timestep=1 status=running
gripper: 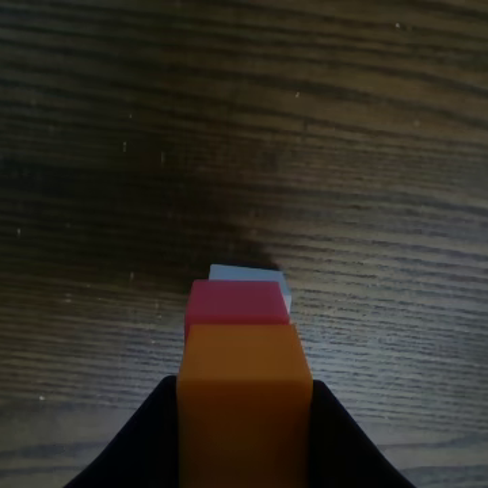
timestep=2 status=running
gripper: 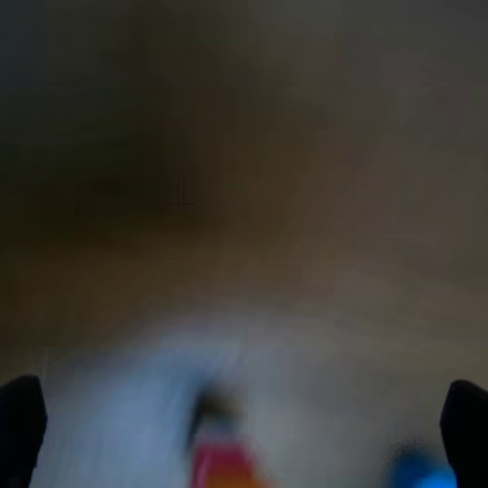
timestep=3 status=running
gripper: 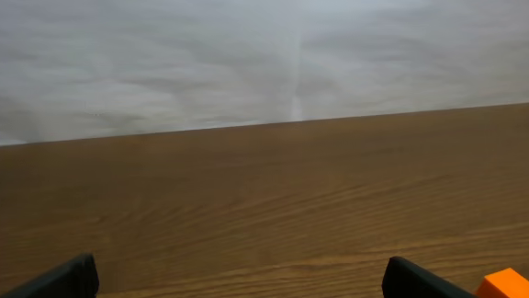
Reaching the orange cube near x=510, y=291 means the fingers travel 19.5 centimeters right, 10.3 centimeters down and 8.5 centimeters forward.
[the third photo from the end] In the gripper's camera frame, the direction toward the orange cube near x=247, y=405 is up.
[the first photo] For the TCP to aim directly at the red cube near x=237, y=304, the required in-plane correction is 0.1 centimeters left and 1.2 centimeters up.
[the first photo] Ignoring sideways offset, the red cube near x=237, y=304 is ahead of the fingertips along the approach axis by 2.3 centimeters.
